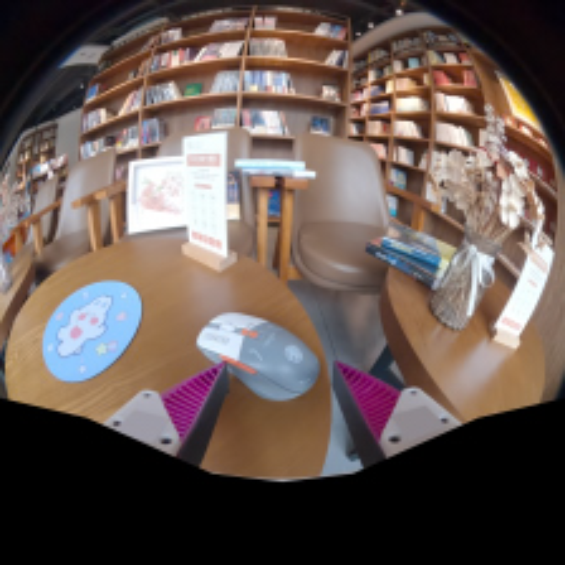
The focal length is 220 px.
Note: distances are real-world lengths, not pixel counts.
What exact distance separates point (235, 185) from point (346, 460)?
107.1 centimetres

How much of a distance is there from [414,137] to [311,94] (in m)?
1.185

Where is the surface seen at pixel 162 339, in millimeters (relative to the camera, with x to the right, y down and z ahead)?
(-138, 67, 222)

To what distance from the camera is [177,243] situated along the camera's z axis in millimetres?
422

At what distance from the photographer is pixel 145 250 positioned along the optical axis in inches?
15.31

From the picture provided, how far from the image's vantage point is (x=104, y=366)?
0.550ft

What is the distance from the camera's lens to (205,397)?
0.103 m

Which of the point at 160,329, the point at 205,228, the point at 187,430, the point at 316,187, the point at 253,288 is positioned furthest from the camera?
the point at 316,187

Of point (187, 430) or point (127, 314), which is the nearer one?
point (187, 430)

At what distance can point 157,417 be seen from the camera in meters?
0.072

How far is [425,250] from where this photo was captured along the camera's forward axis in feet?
1.273

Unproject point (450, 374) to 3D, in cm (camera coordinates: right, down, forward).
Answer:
(21.3, 11.8, 19.8)

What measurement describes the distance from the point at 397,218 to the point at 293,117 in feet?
5.996

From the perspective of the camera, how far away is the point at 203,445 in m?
0.080

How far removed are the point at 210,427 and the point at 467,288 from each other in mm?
339

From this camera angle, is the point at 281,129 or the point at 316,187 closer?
the point at 316,187

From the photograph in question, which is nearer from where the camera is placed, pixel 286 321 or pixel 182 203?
pixel 286 321

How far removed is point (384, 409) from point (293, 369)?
10.2cm

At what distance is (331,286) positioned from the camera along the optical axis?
63.8 cm

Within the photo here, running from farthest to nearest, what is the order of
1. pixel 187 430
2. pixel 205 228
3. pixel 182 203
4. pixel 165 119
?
1. pixel 165 119
2. pixel 182 203
3. pixel 205 228
4. pixel 187 430

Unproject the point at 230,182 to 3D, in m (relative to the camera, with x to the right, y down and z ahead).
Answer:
(-0.208, -0.396, 0.809)

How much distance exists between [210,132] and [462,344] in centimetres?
113.9

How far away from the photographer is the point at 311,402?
0.182 metres
